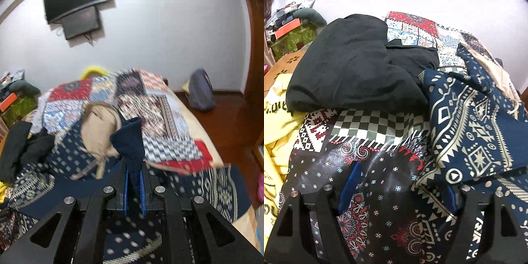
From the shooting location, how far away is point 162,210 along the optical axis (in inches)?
2.42

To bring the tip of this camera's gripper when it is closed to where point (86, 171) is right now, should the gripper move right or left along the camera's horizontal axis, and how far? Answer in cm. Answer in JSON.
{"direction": "left", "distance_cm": 10.8}

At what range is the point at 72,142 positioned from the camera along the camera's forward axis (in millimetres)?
332

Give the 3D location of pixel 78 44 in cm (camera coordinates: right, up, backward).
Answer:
(-57.3, 94.2, -101.2)

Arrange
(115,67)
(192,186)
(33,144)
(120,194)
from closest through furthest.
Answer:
(120,194) → (192,186) → (33,144) → (115,67)

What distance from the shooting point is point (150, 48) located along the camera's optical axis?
109.4cm

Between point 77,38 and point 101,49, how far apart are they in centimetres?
31.3

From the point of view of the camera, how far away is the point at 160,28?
920 mm

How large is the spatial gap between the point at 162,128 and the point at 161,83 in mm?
316

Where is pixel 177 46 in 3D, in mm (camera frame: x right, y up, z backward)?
(487, 919, -1053)

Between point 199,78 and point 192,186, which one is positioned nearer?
point 192,186

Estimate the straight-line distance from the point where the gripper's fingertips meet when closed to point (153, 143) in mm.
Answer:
229

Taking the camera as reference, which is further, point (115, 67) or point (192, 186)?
point (115, 67)

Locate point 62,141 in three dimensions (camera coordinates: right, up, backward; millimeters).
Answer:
(-205, -27, -332)

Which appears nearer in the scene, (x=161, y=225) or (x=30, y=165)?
(x=161, y=225)

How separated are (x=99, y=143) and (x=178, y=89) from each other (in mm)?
1408

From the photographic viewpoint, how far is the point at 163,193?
7.1 centimetres

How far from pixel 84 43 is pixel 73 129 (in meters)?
1.177

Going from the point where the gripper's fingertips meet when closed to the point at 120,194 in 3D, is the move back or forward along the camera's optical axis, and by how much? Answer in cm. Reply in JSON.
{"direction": "back", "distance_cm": 5.4}

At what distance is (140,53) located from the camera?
1.129m

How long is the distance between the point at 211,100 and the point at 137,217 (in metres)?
1.335

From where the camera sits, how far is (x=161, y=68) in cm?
124.5

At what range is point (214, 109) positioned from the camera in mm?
1200

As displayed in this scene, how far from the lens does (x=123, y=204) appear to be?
0.066 meters

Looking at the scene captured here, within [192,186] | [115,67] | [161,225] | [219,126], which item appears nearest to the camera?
[161,225]

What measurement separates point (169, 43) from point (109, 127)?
1.242m

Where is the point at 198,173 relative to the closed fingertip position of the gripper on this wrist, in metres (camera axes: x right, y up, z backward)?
(0.142, -0.050, -0.103)
